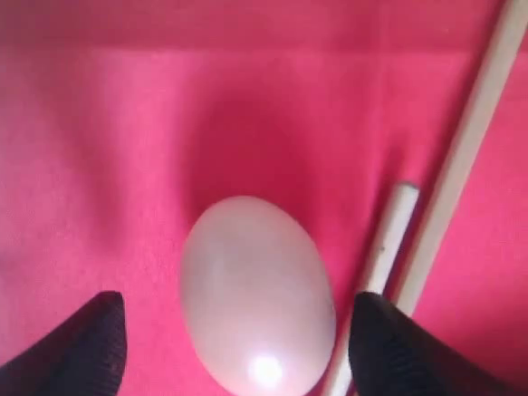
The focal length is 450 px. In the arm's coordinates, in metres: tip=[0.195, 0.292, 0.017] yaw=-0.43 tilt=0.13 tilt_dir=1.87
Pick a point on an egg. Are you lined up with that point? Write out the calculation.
Egg: pixel (255, 299)
Where the gripper would land: (241, 325)
Offset right in the picture ≈ 0.004 m
Offset up in the picture ≈ 0.011 m
Picture right, in the arm's axes = (cos(yaw), sin(yaw)) = (cos(-0.43), sin(-0.43)) = (0.909, -0.417)
Picture up, in the arm's axes = (-sin(yaw), cos(yaw)) = (0.417, 0.909)
Move = offset right × picture right + offset up × picture up = 0.004 × (0.909, -0.417) + 0.011 × (0.417, 0.909) = (0.008, 0.008) m
Target = tip + move = (0.195, 0.292) + (0.008, 0.008) = (0.203, 0.300) m
Length of the move = √(0.008² + 0.008²) = 0.011 m
Lined up (within 0.02 m)? 0.011 < 0.02, so yes
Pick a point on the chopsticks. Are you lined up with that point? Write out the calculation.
Chopsticks: pixel (456, 180)
Where the gripper would land: (241, 325)
Offset right in the picture ≈ 0.062 m
Offset up in the picture ≈ 0.036 m
Picture right, in the arm's axes = (cos(yaw), sin(yaw)) = (cos(-0.43), sin(-0.43)) = (0.909, -0.417)
Picture up, in the arm's axes = (-sin(yaw), cos(yaw)) = (0.417, 0.909)
Move = offset right × picture right + offset up × picture up = 0.062 × (0.909, -0.417) + 0.036 × (0.417, 0.909) = (0.071, 0.007) m
Target = tip + move = (0.195, 0.292) + (0.071, 0.007) = (0.266, 0.299) m
Length of the move = √(0.071² + 0.007²) = 0.071 m
Lined up (within 0.02 m)? 0.071 ≥ 0.02, so no
